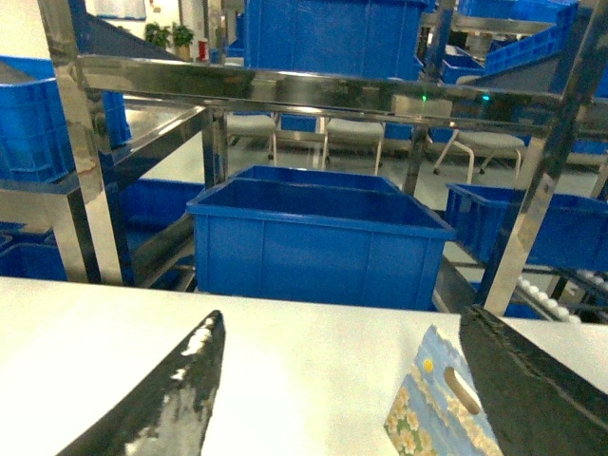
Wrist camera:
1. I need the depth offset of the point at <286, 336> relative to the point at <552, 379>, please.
19.3 inches
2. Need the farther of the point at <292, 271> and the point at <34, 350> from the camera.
the point at <292, 271>
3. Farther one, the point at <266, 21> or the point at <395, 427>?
the point at <266, 21>
